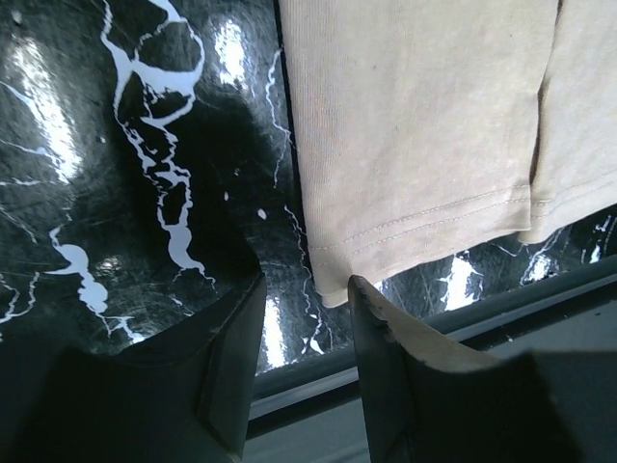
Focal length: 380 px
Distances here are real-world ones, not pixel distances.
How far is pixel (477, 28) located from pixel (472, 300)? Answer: 139 millimetres
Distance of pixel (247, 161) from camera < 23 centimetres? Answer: yes
